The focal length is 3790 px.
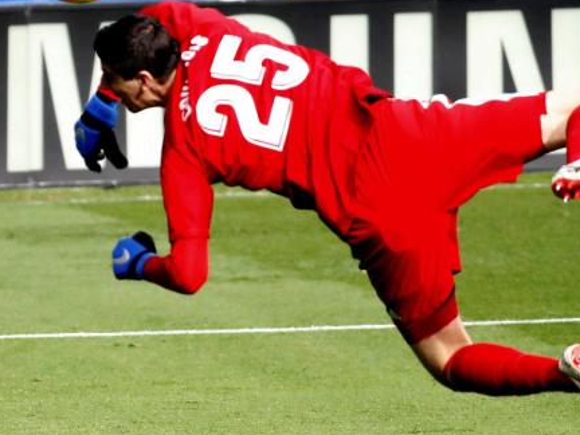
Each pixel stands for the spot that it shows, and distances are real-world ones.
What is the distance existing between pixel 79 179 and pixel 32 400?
12.6m

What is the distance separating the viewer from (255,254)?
80.3 feet

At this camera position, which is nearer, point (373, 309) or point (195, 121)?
point (195, 121)

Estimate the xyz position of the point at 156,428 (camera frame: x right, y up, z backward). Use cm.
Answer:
(-55, -87, -1561)

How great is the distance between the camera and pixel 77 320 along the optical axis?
20.8m

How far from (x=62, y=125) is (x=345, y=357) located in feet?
35.1

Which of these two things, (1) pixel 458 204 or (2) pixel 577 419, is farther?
(2) pixel 577 419

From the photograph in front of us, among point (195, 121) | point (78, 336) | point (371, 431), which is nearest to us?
point (195, 121)

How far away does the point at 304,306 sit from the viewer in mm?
21157

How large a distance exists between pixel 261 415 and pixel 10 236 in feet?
34.2

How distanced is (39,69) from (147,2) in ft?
3.16

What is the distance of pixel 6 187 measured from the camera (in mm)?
29283

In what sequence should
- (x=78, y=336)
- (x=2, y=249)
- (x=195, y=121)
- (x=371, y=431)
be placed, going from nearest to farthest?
(x=195, y=121)
(x=371, y=431)
(x=78, y=336)
(x=2, y=249)

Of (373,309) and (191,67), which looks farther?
(373,309)

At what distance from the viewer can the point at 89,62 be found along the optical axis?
29062mm

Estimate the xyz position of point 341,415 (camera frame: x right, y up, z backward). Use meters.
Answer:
(0.22, -0.83, -15.99)

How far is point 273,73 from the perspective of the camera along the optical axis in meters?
12.9

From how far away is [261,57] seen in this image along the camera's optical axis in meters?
13.0

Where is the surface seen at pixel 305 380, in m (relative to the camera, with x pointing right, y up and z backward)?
(0.07, -0.75, -17.44)

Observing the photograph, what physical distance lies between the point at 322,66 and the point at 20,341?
681cm

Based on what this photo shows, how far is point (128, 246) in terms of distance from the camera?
13.2m

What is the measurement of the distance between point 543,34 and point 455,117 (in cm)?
1653

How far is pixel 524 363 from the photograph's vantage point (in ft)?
42.2
